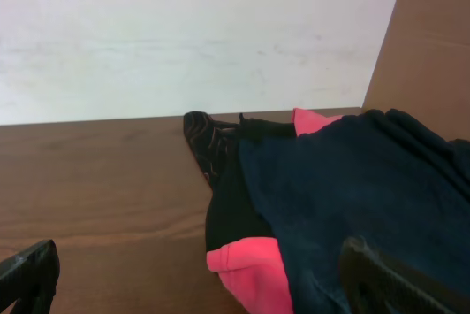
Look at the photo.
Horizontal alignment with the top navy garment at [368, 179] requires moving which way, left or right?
That's right.

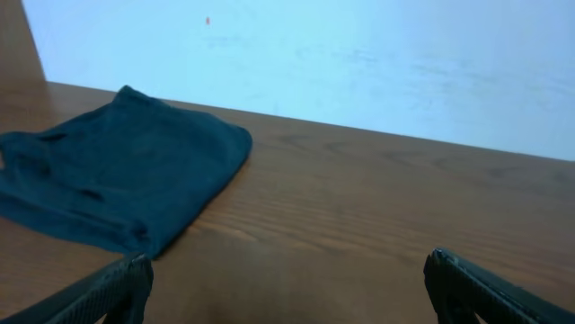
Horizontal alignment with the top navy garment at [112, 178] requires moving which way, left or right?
That's left.

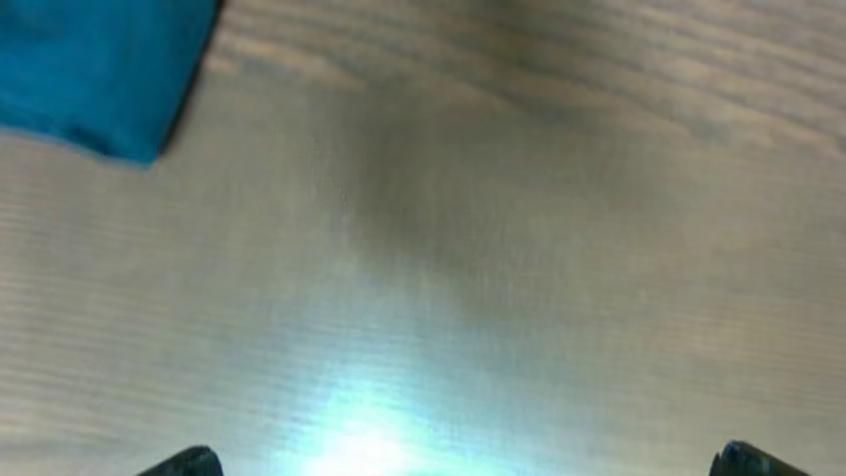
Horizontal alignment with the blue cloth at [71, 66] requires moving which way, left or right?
That's left.

